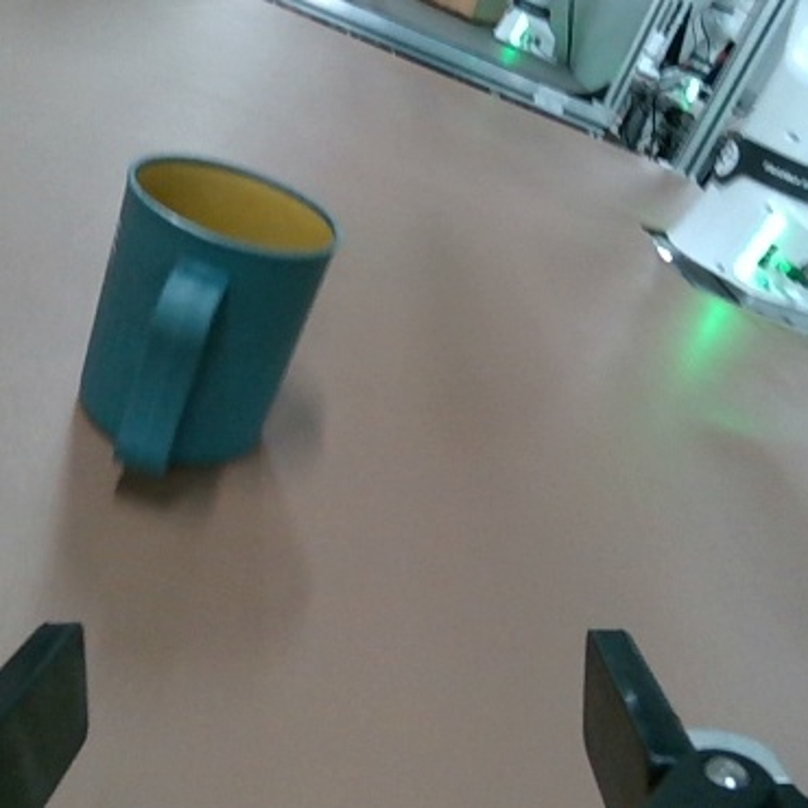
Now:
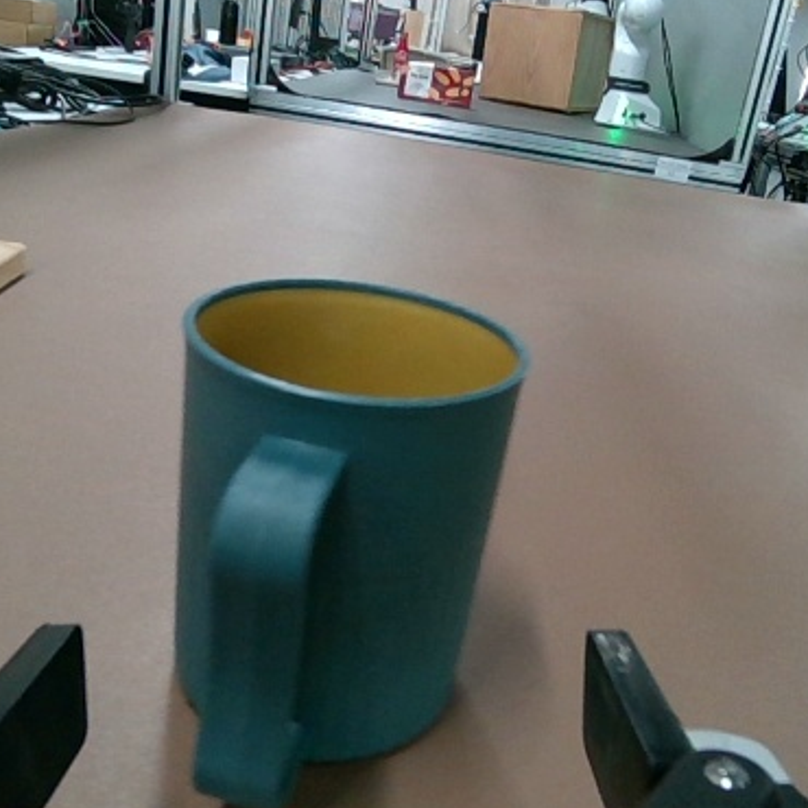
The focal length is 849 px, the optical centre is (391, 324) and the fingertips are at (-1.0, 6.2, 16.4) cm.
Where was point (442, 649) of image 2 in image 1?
[257, 409]
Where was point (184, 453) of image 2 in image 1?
[111, 258]
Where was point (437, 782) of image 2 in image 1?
[244, 491]
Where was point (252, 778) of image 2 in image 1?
[153, 449]
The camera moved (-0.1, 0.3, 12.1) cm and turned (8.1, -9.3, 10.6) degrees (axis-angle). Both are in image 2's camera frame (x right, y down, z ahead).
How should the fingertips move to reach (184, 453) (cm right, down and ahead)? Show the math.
In image 1: (111, 258)
Lens distortion: small
Without the rotation = (111, 258) rotated by (-8.1, 9.3, -10.6) degrees = (260, 416)
Disparity in x = 260 - 184 = 76 px
Pixels from centre = 260 - 391 = -131 px
Depth = (focal length × move right - pixels from centre × move ahead) / disparity = (849 × (-0.1) - (-131) × 12.1) / 76 = (-84.9 - (-1585.1)) / 76 = 1500.2 / 76 = 19.7 cm
Right of the camera = (x - centre x) × depth / focal length = (184 - 391) × 19.7 / 849 = -4.8 cm
Down from the camera = (y - centre y) × depth / focal length = (453 - 324) × 19.7 / 849 = 3.0 cm
From the fingertips = (right, down, depth) - fingertips = (-4.8, 3.0, 19.7) - (-1.0, 6.2, 16.4) = (-3.8, -3.2, 3.3) cm
Would closing now pinch that exact spot? no
